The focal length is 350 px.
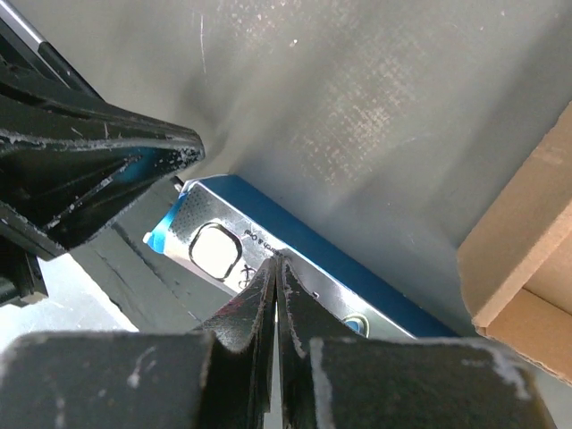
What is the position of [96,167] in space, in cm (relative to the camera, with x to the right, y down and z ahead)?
(-7.8, -2.1, 14.4)

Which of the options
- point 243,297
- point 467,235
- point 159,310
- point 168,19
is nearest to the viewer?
point 243,297

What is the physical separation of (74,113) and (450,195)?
0.16 m

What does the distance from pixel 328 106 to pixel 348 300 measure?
0.294 feet

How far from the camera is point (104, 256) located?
0.813 ft

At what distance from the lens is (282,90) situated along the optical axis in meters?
0.17

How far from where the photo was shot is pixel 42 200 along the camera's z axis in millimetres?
138

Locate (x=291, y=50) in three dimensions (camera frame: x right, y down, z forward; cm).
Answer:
(0.3, -7.9, 16.4)

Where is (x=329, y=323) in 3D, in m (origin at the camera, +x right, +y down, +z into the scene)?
(0.010, 0.025, 0.082)

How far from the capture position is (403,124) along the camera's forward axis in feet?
0.51

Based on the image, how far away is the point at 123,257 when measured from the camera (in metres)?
0.24

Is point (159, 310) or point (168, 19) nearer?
point (168, 19)

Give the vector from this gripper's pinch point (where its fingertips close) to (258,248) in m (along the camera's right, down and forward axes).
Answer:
(-0.008, -0.007, 0.004)

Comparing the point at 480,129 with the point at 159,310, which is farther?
the point at 159,310

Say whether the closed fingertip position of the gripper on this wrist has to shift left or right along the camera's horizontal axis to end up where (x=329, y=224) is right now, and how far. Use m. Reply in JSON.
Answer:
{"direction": "right", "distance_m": 0.026}

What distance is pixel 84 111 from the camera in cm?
13.2

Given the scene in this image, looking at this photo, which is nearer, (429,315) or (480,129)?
(480,129)

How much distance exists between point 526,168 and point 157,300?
0.738 feet

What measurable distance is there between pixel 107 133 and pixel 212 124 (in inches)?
2.62

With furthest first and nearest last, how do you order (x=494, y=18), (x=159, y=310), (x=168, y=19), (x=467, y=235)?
(x=159, y=310) → (x=168, y=19) → (x=467, y=235) → (x=494, y=18)

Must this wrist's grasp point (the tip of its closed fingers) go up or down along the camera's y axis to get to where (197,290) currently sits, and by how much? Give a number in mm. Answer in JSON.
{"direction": "down", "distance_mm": 27}

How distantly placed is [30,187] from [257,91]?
10.7cm

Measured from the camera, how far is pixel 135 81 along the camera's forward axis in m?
0.20

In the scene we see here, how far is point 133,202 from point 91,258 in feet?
0.38

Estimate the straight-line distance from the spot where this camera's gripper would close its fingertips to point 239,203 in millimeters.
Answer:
34

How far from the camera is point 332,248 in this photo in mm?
181

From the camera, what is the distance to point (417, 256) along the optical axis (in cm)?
17.1
